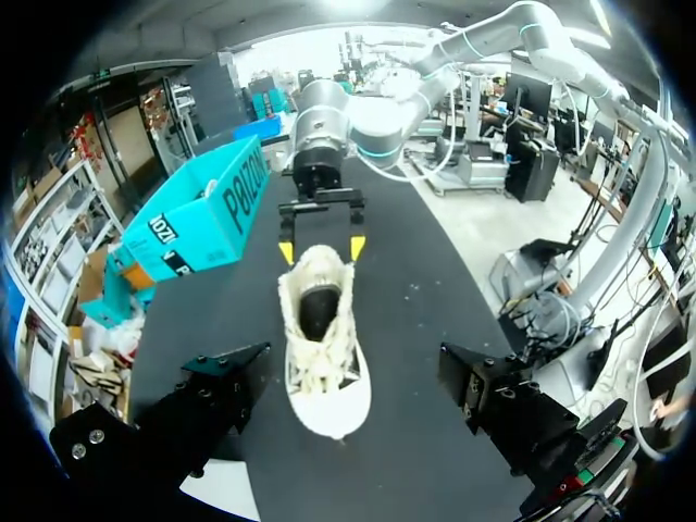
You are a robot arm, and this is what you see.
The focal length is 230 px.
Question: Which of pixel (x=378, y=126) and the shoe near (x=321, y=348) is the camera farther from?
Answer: pixel (x=378, y=126)

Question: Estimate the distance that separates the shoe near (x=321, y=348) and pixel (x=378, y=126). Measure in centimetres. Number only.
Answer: 39.8

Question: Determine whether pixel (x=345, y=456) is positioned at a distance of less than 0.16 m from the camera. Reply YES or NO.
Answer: NO.

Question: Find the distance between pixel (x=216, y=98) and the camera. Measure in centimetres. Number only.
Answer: 107.0

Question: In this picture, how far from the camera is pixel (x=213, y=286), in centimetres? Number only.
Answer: 39.1

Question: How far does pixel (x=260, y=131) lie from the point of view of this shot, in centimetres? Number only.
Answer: 119.0

